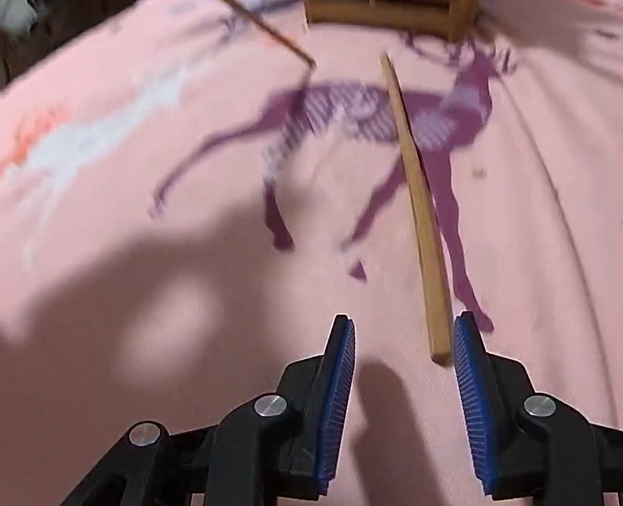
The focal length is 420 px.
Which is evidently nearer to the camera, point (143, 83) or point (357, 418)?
point (357, 418)

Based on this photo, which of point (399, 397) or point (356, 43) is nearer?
point (399, 397)

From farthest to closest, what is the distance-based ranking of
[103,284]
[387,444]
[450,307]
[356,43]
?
[356,43]
[103,284]
[450,307]
[387,444]

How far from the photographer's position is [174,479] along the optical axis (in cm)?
6.9

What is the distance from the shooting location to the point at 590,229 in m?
0.14

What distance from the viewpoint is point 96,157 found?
0.833 feet

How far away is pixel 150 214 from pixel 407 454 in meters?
0.16

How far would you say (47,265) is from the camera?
199 millimetres

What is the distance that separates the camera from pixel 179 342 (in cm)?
15.6

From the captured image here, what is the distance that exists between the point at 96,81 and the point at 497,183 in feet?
1.23

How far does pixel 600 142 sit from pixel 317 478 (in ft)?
0.68

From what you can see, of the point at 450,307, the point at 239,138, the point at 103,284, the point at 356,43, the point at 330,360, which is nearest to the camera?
the point at 330,360

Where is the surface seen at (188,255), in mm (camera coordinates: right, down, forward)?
(-55, 2, 182)

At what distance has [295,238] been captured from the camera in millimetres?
177

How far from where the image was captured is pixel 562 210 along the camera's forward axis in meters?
0.15

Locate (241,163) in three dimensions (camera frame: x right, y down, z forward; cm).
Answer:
(-3.8, -4.6, 21.6)

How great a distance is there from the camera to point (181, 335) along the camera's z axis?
15.8 cm

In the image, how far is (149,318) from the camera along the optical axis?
0.17 meters

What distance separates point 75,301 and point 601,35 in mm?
414

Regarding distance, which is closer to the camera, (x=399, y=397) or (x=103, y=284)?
(x=399, y=397)

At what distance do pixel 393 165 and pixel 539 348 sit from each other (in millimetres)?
109

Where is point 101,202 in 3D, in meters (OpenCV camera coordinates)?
(-0.124, -0.026, 0.221)

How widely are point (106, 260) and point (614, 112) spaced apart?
0.955 ft
